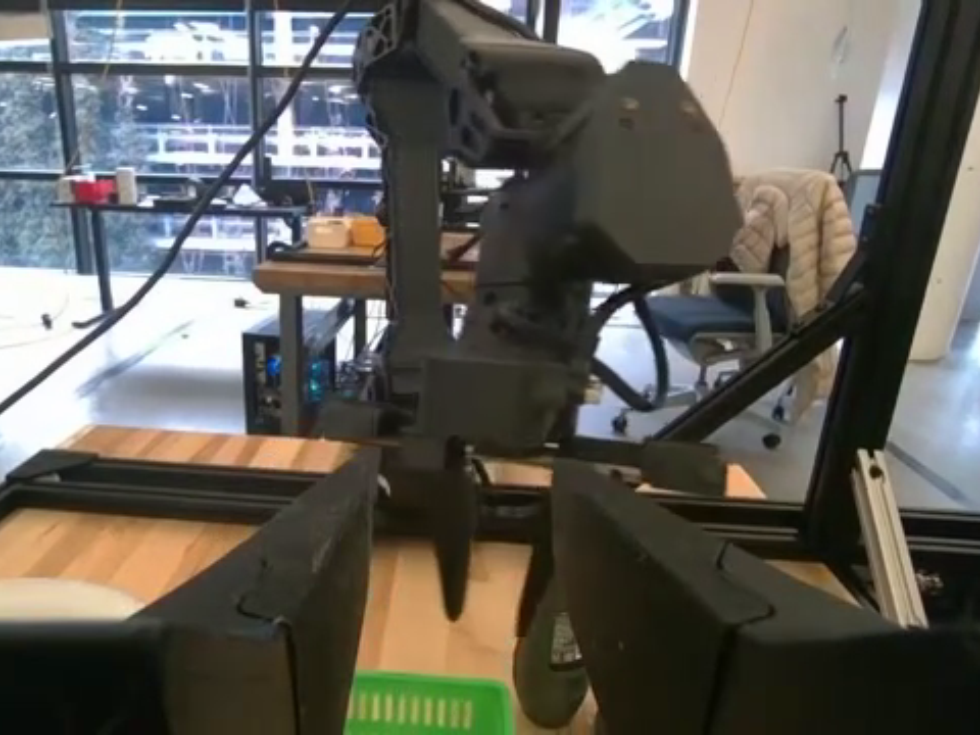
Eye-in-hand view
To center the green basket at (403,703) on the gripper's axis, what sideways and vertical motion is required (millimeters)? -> 15 left, then 233 down
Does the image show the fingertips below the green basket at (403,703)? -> no
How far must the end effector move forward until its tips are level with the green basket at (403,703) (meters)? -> 0.18
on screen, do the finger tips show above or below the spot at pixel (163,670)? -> above
